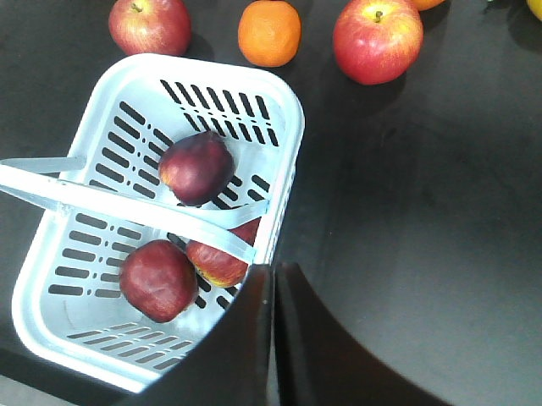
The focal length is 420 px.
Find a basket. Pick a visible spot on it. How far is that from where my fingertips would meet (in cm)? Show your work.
Where the fingertips would meet: pixel (271, 292), depth: about 12.0 cm
Basket: pixel (107, 205), depth: about 24.6 cm
Forward = object depth - fingertip depth = 24.6 - 12.0 = 12.6 cm
Right of the fingertips: about -9.6 cm
Down from the fingertips: about -2.0 cm
Straight-line distance = sqrt(forward^2 + right^2 + down^2) = sqrt(12.6^2 + (-9.6)^2 + (-2.0)^2) = 16.0 cm
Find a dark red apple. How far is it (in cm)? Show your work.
Pixel: (157, 277)
Opposite edges: (134, 250), (182, 310)
Apparent size = sqrt((182 - 134)^2 + (310 - 250)^2) = 77 px
Actual size: about 8.0 cm
Distance from the camera = focal length * actual size / apparent size = 420 * 8.0 / 77 = 43.6 cm
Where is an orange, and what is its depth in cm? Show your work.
Pixel: (269, 23)
Opposite edges: (238, 33), (301, 33)
Apparent size = 301 - 238 = 63 px
Actual size: about 7.5 cm
Distance from the camera = focal length * actual size / apparent size = 420 * 7.5 / 63 = 50.0 cm
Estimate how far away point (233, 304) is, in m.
0.090
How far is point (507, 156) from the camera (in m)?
0.463
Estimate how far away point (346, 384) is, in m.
0.063
